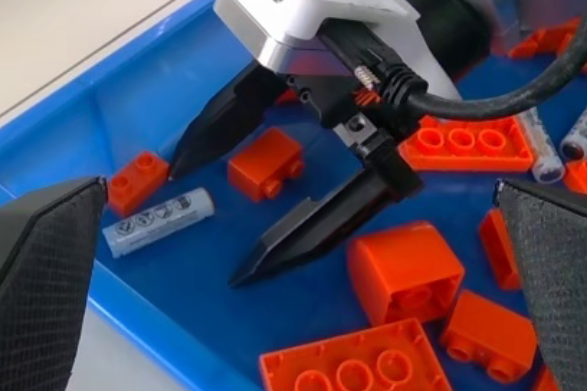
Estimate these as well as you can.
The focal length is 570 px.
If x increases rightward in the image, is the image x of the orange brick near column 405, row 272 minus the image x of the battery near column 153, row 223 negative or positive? Positive
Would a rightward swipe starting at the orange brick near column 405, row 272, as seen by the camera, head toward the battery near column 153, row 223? No
